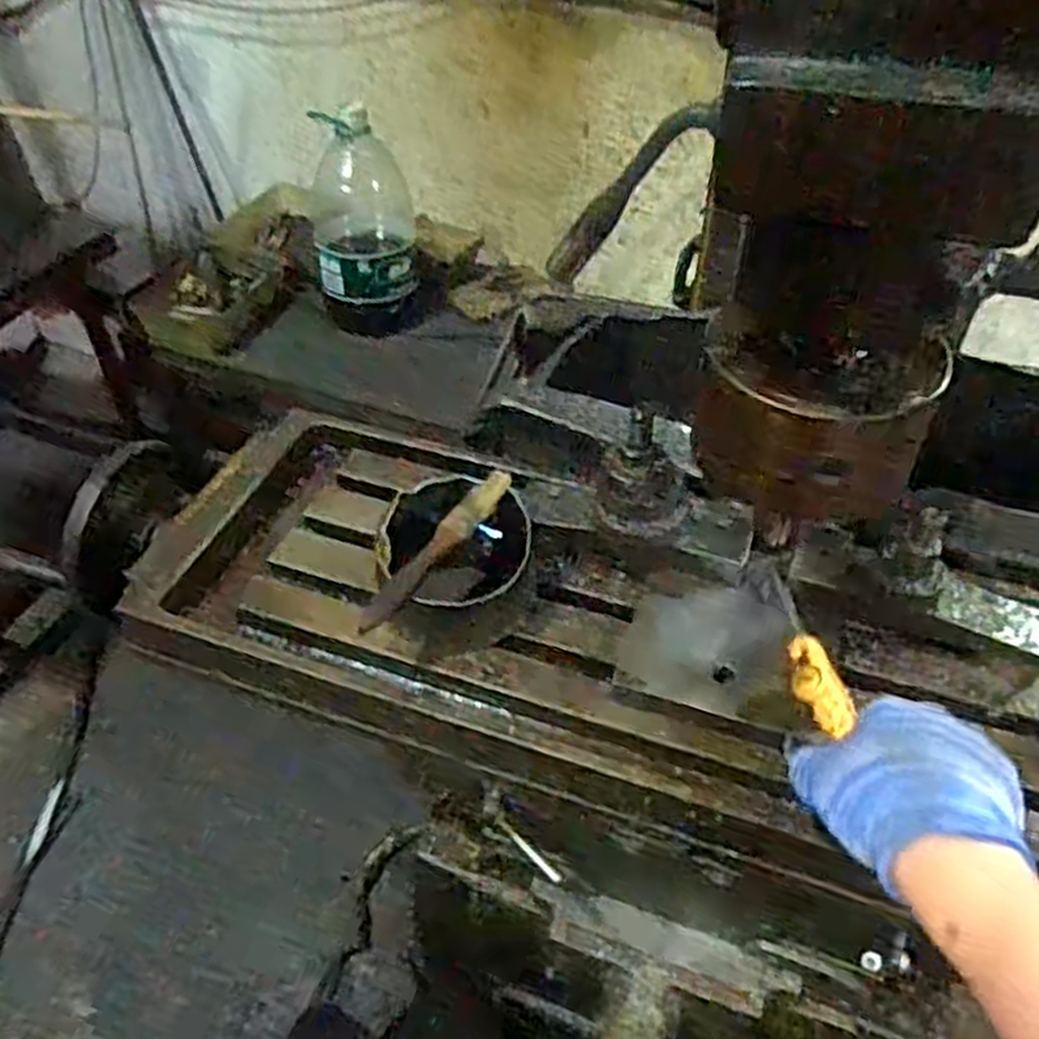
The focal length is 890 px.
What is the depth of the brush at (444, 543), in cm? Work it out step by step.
Opposite edges: (508, 473), (357, 632)
True span across the line of sight ≈ 14.2 cm
Span in the image = sqrt((508 - 357)^2 + (632 - 473)^2) = 219 px
Depth = focal length * true span / span in the image = 890 * 14.2 / 219 = 57.7 cm
